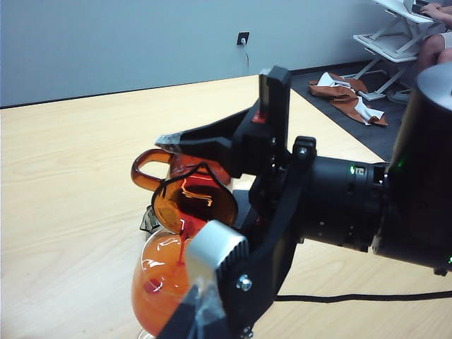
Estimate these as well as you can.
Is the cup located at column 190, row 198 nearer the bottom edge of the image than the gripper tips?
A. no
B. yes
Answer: A
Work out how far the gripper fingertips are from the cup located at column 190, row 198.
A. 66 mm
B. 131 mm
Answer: B
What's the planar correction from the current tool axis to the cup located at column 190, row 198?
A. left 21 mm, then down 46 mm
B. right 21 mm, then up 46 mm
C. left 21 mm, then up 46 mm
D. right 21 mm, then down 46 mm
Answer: A
